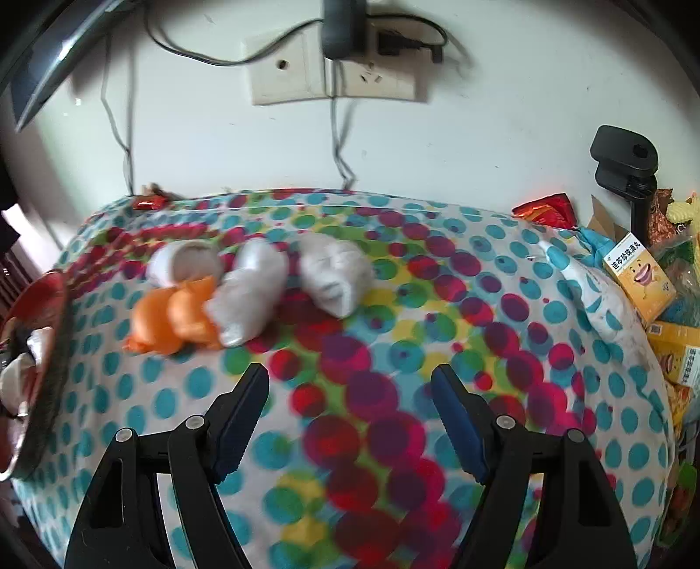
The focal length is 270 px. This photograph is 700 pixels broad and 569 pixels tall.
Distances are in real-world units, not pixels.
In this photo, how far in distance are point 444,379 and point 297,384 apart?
98mm

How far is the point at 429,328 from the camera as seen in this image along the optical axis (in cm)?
18.3

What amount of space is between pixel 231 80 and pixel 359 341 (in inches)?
11.86

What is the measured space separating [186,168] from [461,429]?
0.415m

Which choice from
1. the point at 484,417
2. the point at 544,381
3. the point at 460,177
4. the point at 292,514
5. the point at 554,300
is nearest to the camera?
the point at 484,417

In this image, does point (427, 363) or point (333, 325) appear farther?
point (333, 325)

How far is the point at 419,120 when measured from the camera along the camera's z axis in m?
0.221

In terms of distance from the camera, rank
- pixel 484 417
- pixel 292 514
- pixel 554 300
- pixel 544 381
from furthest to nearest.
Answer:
pixel 554 300 → pixel 544 381 → pixel 292 514 → pixel 484 417

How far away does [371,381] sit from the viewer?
16.1 cm

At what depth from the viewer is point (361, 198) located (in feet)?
0.946

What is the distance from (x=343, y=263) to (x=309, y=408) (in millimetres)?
96

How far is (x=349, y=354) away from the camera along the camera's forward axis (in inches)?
6.86

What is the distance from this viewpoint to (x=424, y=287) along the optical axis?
0.679 feet

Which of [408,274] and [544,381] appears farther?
[408,274]

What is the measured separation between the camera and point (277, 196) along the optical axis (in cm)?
30.0

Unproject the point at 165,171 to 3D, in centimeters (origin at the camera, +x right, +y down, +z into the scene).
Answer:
(-27.7, -19.0, 30.4)

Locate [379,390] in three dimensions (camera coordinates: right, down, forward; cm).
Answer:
(1.9, 5.7, 15.7)

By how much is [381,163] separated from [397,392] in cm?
23.4

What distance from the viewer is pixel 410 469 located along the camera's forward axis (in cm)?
12.5

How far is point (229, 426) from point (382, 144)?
279 mm

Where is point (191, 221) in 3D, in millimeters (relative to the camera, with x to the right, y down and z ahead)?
(-199, -95, 289)

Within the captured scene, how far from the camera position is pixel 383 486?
0.120 metres

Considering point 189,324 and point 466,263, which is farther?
point 466,263
